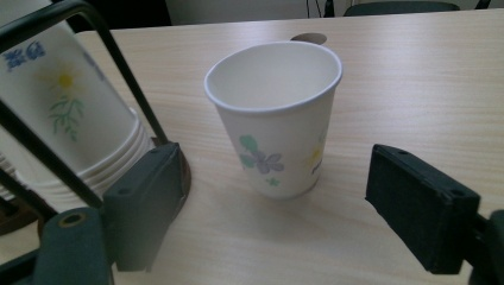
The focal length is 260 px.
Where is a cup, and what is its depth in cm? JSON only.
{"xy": [276, 119], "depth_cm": 11.5}
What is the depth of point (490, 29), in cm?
29.4
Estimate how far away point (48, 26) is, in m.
0.10
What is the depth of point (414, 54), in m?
0.28
